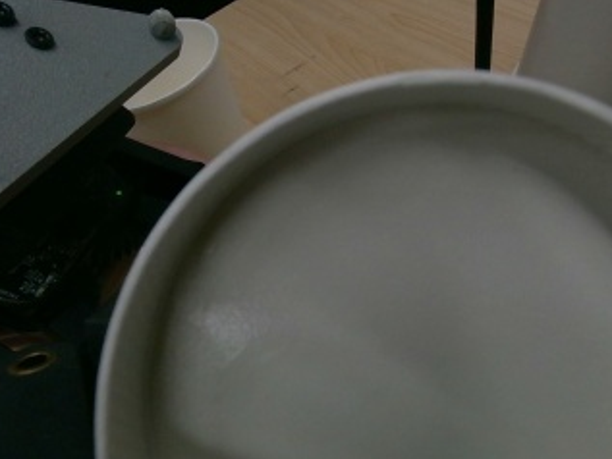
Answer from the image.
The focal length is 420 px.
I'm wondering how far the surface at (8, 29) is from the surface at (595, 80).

~0.178 metres

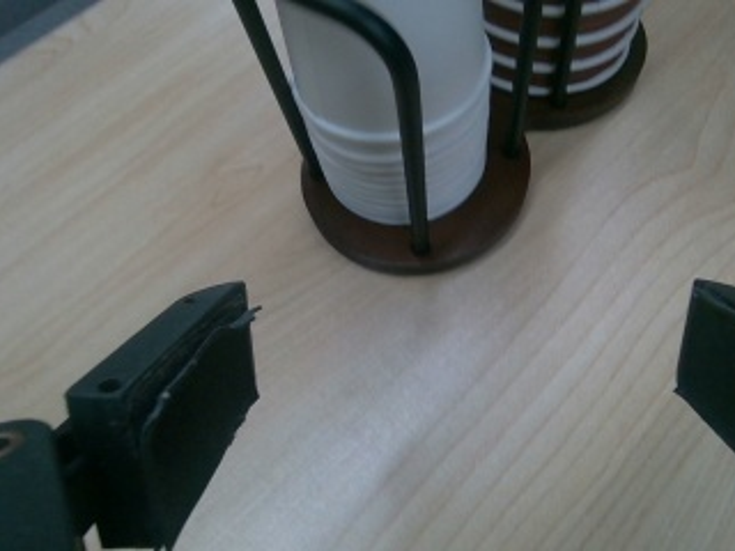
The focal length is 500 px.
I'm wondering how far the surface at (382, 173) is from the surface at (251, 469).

~0.124 metres

